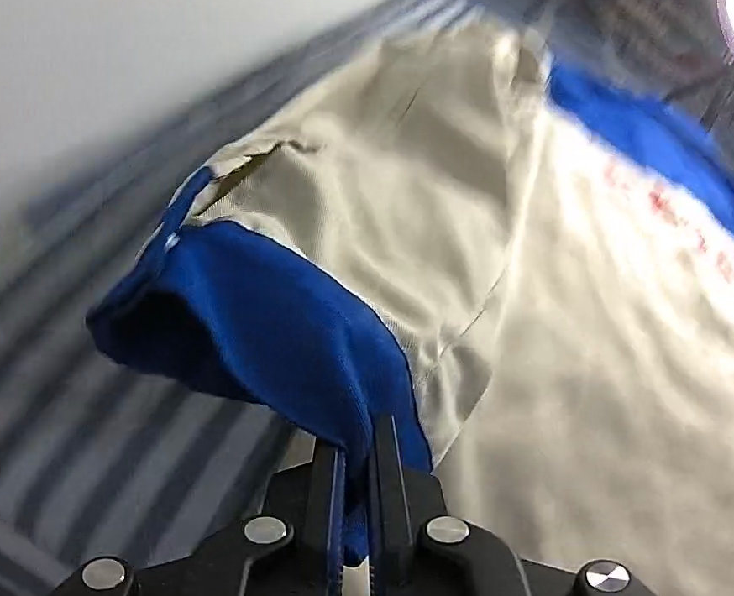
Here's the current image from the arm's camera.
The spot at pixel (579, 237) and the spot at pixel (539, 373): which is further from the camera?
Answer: The spot at pixel (579, 237)
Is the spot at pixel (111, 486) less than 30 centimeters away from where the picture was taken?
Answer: Yes
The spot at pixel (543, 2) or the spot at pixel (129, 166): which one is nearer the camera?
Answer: The spot at pixel (129, 166)
